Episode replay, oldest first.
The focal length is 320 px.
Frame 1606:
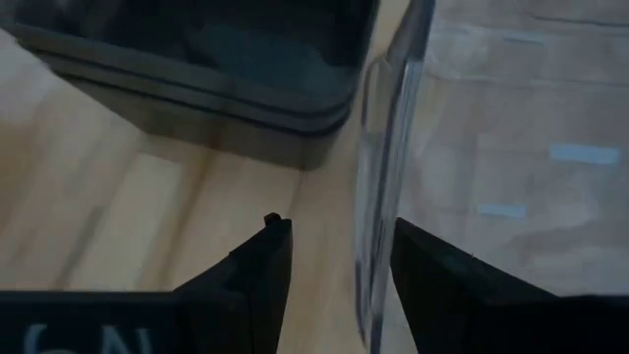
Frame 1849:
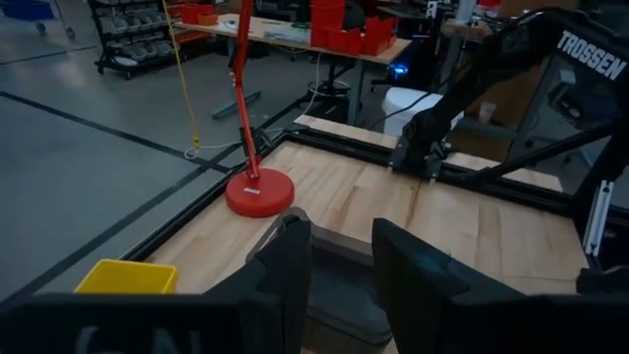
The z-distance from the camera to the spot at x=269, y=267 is 6.9 cm.
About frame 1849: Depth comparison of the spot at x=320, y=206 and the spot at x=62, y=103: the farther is the spot at x=62, y=103.
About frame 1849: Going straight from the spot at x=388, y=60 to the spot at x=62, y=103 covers 285.2 cm.
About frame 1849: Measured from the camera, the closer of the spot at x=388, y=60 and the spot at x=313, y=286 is the spot at x=313, y=286.
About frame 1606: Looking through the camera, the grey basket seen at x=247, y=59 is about 29.1 cm away.
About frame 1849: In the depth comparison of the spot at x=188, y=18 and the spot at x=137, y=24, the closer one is the spot at x=188, y=18.
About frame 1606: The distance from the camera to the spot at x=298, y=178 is 27.2 cm.
